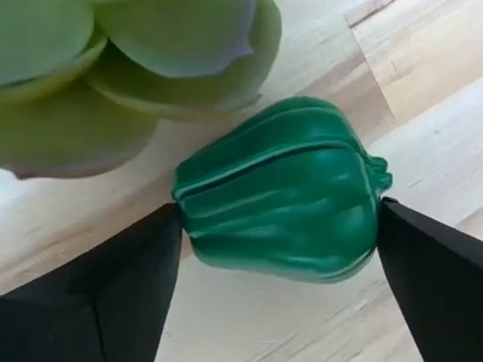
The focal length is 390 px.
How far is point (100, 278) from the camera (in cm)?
6.4
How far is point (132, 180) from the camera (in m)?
0.121
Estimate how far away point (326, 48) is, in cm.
12.8
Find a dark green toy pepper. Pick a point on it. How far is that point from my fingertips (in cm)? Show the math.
Where the fingertips would meet: pixel (276, 219), depth ~ 11.0 cm
Dark green toy pepper: pixel (286, 191), depth ~ 9.0 cm
Ahead = object depth - fingertip depth = 9.0 - 11.0 = -2.0 cm
Right of the fingertips ~ 0.1 cm
Down from the fingertips ~ -1.0 cm
Distance = sqrt(ahead**2 + right**2 + down**2) = sqrt((-2.0)**2 + 0.1**2 + (-1.0)**2) = 2.2 cm
